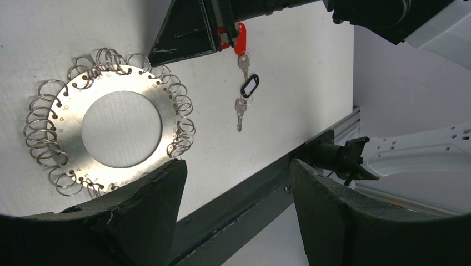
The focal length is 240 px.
Input: How much lateral travel brings the tool tip in line with the small silver key at (241, 102) (cm)? Use a full sentence.
Output: Measured sideways from the fingers, the position of the small silver key at (241, 102) is 0.4 centimetres to the right.
